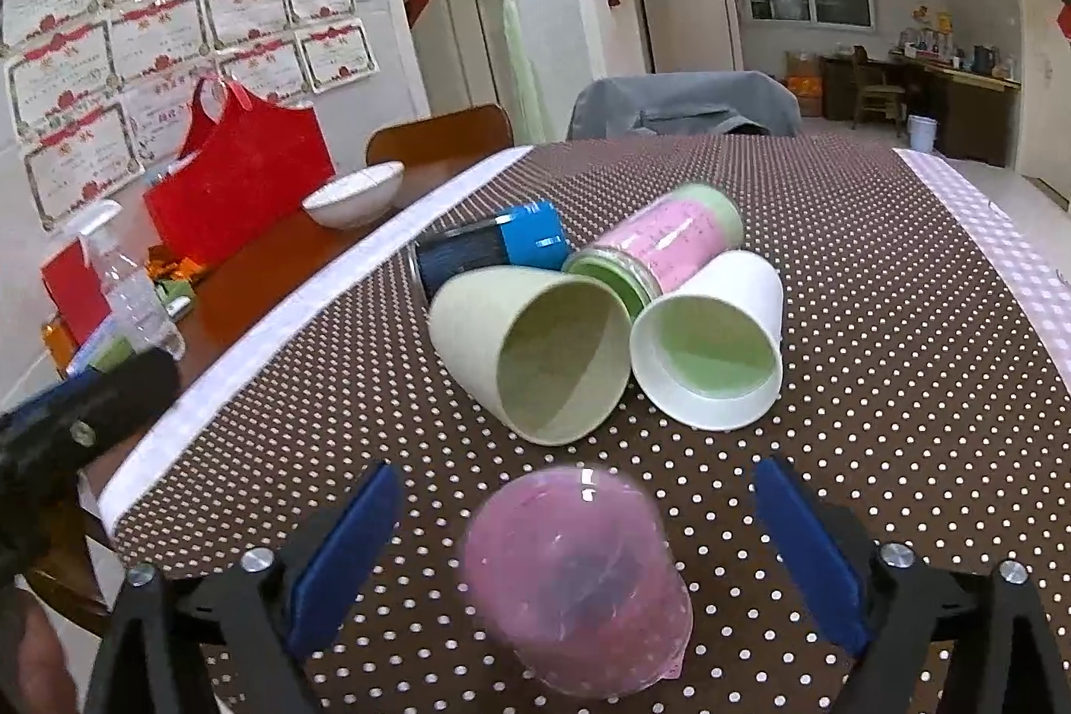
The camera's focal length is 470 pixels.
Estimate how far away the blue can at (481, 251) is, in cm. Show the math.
True size: about 10.9 cm
Edges: (413, 268), (563, 231)
Size in pixels = sqrt((563 - 413)^2 + (268 - 231)^2) = 154 px
Distance from the camera = focal length * true size / size in pixels = 470 * 10.9 / 154 = 33.3 cm
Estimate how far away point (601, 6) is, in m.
2.09
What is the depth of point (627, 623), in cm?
10.4
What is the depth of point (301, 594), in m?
0.06
